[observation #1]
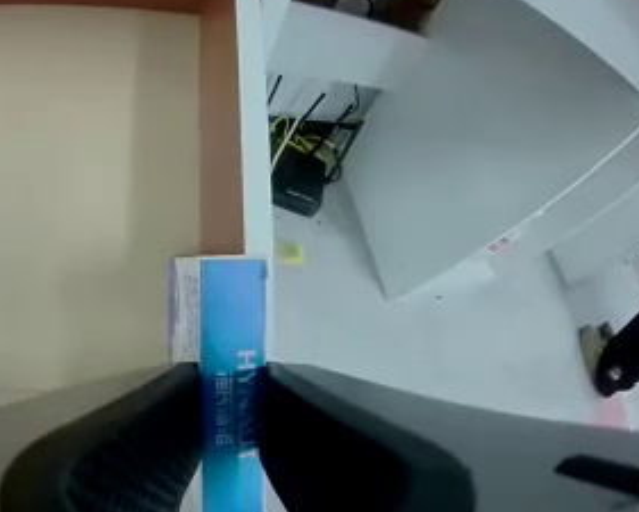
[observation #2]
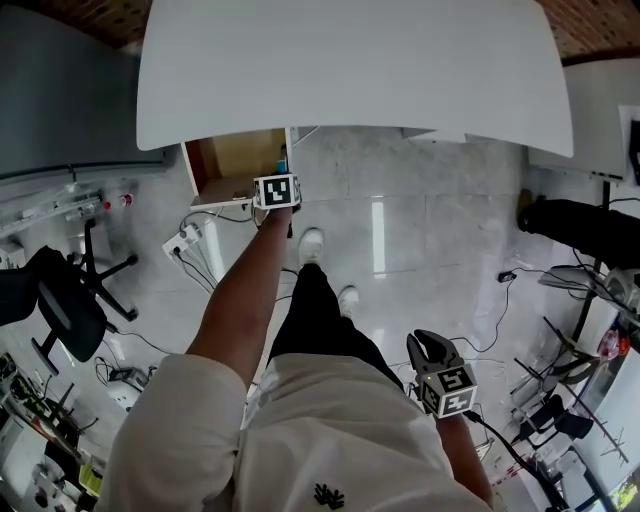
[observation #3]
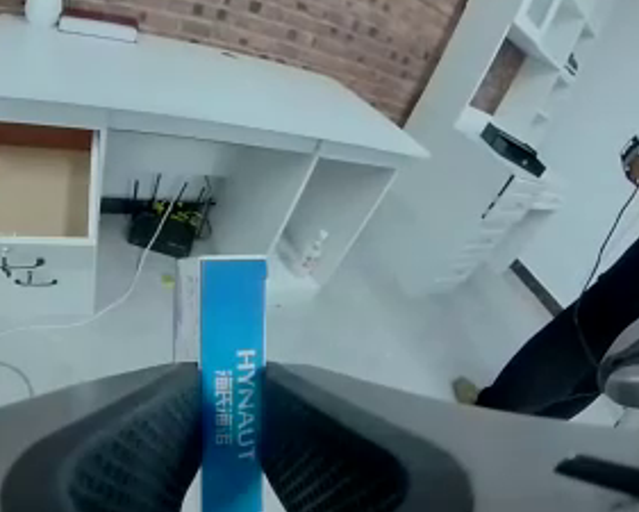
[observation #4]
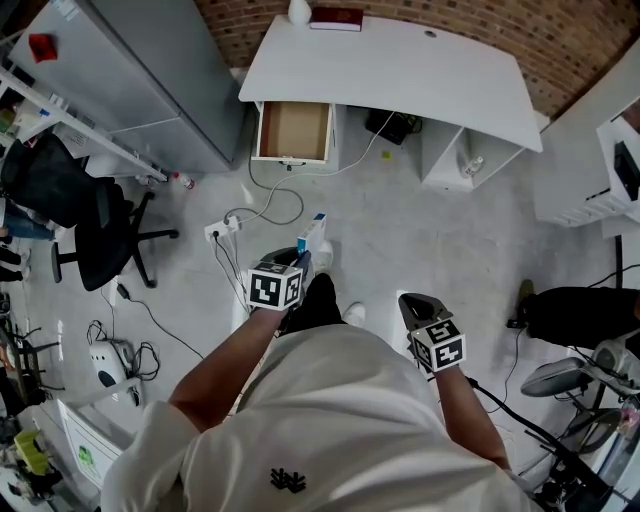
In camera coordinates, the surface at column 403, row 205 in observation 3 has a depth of 189.7 cm.
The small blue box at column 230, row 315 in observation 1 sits 9.9 cm from the camera.
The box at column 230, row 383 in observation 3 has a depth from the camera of 10.7 cm.
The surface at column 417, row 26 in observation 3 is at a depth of 148.8 cm.
